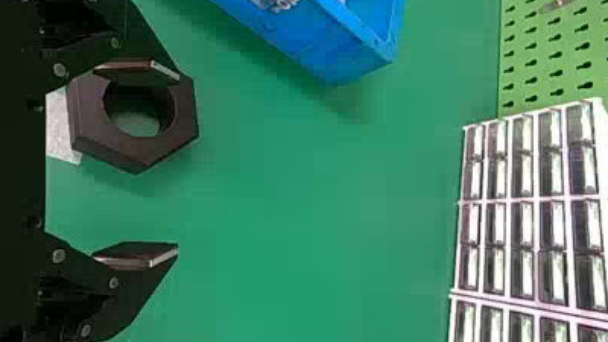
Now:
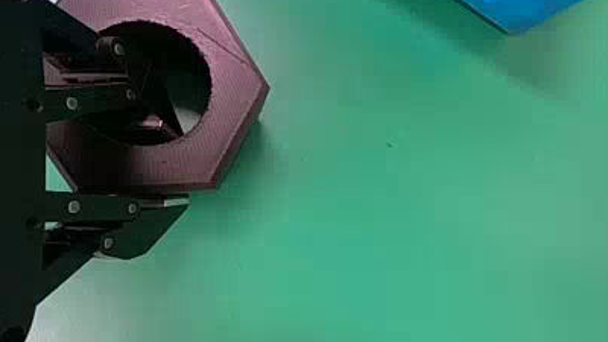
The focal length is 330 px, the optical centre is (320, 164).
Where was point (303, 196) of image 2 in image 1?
[207, 189]
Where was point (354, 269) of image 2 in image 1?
[241, 233]
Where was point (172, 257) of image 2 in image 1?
[124, 231]
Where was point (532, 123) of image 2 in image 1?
[347, 141]
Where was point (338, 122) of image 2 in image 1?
[228, 143]
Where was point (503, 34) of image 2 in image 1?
[329, 87]
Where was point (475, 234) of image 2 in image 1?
[313, 209]
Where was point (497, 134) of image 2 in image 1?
[326, 148]
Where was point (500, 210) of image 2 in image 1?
[329, 194]
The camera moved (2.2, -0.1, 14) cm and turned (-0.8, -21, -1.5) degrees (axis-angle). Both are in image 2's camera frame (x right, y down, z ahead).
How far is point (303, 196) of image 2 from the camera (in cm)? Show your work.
Same point in image 1: (207, 189)
Lens distortion: small
Corrected for the turn = (207, 189) rotated by (0.8, 21, 1.5) degrees = (332, 182)
Disparity in x = 332 - 303 = 29 px
Pixels from centre = 332 - 320 = 12 px
Depth = (focal length × move right - pixels from centre × move ahead) / disparity = (330 × 2.2 - 12 × 14) / 29 = (726 - 168) / 29 = 558 / 29 = 19.2 cm
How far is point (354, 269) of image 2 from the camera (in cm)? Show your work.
Same point in image 1: (241, 233)
Lens distortion: small
Corrected for the turn = (241, 233) rotated by (0.8, 21, 1.5) degrees = (362, 226)
Disparity in y = 226 - 269 = -43 px
Pixels from centre = 226 - 164 = 62 px
Depth = (focal length × move down - pixels from centre × move ahead) / disparity = (330 × (-0.1) - 62 × 14) / (-43) = (-33 - 868) / (-43) = -901 / (-43) = 21.0 cm
